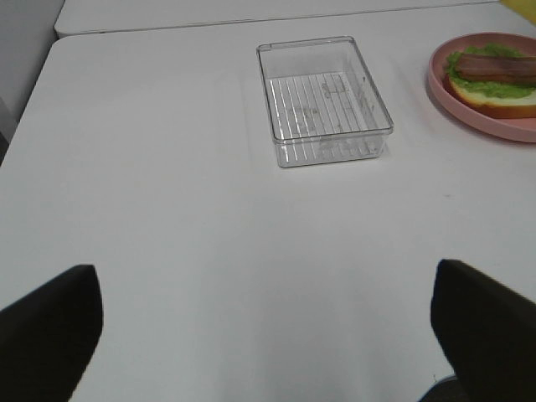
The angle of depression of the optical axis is 52°.
